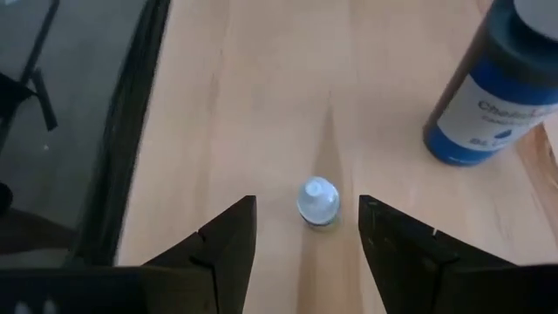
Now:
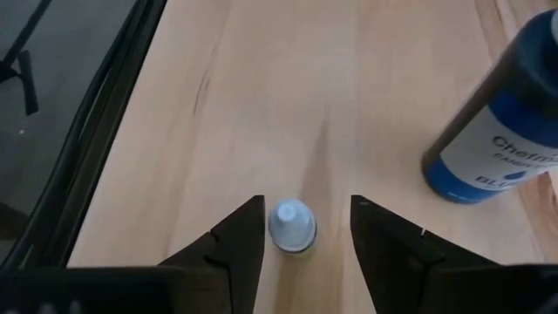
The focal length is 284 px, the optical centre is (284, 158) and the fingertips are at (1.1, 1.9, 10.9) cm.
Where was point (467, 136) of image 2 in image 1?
[457, 104]
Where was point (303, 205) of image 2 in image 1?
[326, 181]
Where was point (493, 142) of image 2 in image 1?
[479, 106]
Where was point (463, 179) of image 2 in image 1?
[460, 143]
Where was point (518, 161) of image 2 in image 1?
[502, 121]
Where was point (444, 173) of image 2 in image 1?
[443, 140]
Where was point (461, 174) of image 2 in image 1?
[458, 139]
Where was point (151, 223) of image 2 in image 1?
[183, 217]
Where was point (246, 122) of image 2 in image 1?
[255, 116]
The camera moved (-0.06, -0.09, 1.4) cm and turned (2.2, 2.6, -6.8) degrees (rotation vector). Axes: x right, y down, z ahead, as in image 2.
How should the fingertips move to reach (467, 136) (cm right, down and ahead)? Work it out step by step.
In image 1: (457, 104)
Lens distortion: small
Without the rotation = (457, 104) rotated by (-2.2, -2.6, 6.8) degrees = (443, 136)
Shift in x = 443 - 467 = -24 px
Pixels from centre = 443 - 284 = 159 px
Depth = (focal length × move right - pixels from centre × move ahead) / shift = (284 × (-0.06) - 159 × 1.4) / (-24) = (-17.04 - 222.6) / (-24) = -239.64 / (-24) = 10.0 cm
Right of the camera = (x - centre x) × depth / focal length = (467 - 284) × 10.0 / 284 = 6.4 cm
Down from the camera = (y - centre y) × depth / focal length = (136 - 158) × 10.0 / 284 = -0.8 cm
Offset = (right, down, depth) - fingertips = (6.4, -0.8, 10.0) - (1.1, 1.9, 10.9) = (5.3, -2.7, -0.9) cm
Between the fingers? no
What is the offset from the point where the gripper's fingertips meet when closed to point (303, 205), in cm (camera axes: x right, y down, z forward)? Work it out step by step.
In image 1: (326, 181)
Lens distortion: small
Without the rotation = (326, 181) rotated by (-2.2, -2.6, 6.8) degrees = (309, 196)
Shift in y = 196 - 205 = -9 px, too small to triangulate
Depth by eye ≈ 10.0 cm
Right of the camera = (x - centre x) × depth / focal length = (303 - 284) × 10.0 / 284 = 0.7 cm
Down from the camera = (y - centre y) × depth / focal length = (205 - 158) × 10.0 / 284 = 1.7 cm
Offset = (right, down, depth) - fingertips = (0.7, 1.7, 10.0) - (1.1, 1.9, 10.9) = (-0.4, -0.2, -0.9) cm
Between the fingers? yes
